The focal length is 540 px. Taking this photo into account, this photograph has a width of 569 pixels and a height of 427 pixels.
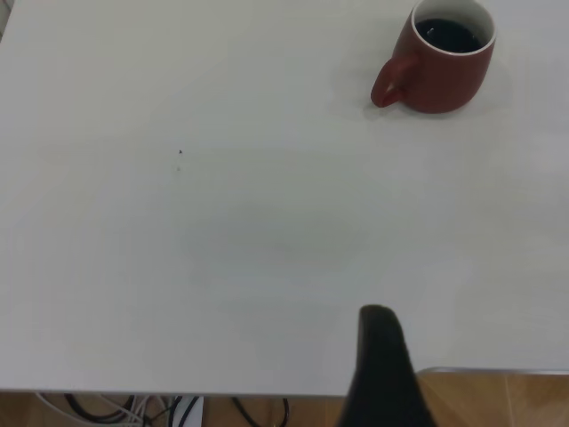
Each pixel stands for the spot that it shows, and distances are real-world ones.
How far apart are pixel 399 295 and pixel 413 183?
11.7 centimetres

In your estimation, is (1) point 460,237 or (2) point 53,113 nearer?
(1) point 460,237

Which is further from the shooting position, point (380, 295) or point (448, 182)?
point (448, 182)

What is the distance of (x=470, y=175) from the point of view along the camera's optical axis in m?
0.54

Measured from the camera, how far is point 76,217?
0.52 m

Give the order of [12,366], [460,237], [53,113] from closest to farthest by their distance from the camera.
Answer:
[12,366] < [460,237] < [53,113]

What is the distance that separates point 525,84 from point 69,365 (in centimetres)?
52.8

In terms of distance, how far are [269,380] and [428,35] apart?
360 mm

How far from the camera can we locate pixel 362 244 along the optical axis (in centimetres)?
51.1

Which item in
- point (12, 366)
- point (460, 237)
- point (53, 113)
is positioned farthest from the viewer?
point (53, 113)

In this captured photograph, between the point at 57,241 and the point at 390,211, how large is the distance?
315 mm

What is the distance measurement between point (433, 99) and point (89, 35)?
1.253 feet

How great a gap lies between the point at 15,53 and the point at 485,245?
0.53m

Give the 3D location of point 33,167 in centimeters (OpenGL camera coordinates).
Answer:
(-25.4, 5.2, -54.3)

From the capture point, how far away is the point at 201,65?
0.60 meters

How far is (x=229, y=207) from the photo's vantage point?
1.726 ft

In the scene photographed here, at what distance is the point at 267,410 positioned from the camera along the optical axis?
4.389 feet

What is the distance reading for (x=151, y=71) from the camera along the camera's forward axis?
59.3cm

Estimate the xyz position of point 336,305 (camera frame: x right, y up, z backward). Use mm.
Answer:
(41, -77, -486)

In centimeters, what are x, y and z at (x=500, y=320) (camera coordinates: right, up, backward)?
(18.4, -8.9, -48.2)

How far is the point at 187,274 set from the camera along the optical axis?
0.50 metres

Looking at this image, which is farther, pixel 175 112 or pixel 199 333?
pixel 175 112

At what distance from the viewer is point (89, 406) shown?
1290mm
